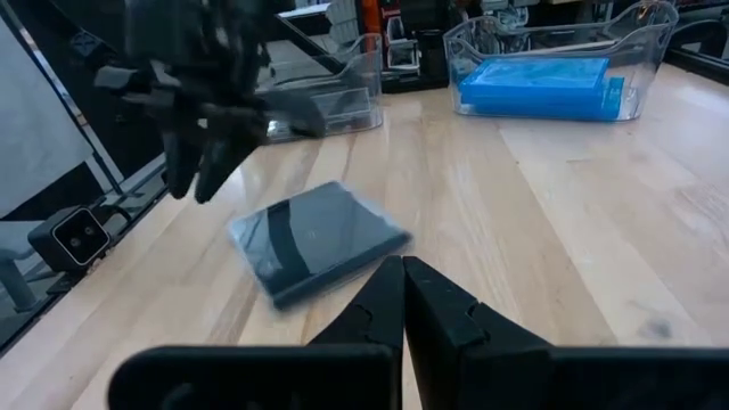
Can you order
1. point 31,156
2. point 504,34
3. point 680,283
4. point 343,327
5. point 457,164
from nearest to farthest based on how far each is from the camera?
point 343,327
point 680,283
point 457,164
point 504,34
point 31,156

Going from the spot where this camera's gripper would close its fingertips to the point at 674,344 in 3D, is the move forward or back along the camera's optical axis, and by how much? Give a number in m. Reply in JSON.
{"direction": "forward", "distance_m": 0.092}

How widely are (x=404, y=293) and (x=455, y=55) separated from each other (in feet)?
1.730

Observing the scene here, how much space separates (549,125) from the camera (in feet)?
1.517

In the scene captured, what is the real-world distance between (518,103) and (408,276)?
17.99 inches

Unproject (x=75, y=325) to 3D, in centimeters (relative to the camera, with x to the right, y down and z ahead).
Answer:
(-22.8, 9.1, 28.7)

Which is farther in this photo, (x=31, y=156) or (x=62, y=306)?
(x=31, y=156)

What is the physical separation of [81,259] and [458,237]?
1.110 feet

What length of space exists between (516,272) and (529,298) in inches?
1.01

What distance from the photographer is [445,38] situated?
52.4 centimetres

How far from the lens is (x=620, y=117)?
0.441 metres

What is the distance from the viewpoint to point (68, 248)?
0.327 metres

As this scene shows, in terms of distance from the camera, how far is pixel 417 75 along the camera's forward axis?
0.668m

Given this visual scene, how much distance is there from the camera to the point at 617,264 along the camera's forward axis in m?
0.256

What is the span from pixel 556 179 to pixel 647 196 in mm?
74

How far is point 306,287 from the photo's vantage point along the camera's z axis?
284mm

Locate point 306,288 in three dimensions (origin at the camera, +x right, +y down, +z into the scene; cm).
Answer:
(-4.7, 6.1, 28.3)

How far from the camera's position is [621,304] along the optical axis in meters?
0.228

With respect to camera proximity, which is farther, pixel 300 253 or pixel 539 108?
pixel 539 108

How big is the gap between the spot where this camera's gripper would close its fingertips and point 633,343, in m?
0.178

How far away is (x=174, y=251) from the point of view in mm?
353

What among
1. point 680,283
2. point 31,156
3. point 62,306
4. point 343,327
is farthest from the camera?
point 31,156

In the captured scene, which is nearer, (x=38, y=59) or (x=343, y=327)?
(x=343, y=327)

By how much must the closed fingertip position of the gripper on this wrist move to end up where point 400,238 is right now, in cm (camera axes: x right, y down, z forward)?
(1.7, 0.7, 20.6)

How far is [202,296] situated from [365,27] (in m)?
2.422

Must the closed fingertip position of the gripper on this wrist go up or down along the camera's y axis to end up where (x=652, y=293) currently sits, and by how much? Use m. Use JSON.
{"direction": "down", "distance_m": 0.035}

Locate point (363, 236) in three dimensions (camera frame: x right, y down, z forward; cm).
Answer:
(-0.4, 2.4, 32.7)
